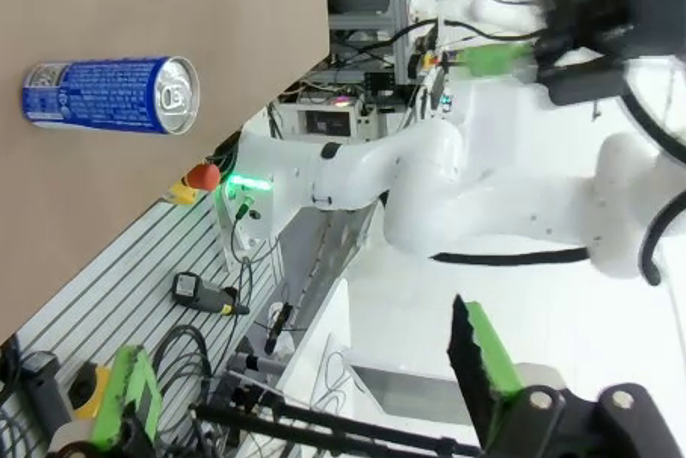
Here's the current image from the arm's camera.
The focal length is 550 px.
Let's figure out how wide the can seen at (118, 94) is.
4.7 cm
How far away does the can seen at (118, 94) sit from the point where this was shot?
34.2 cm
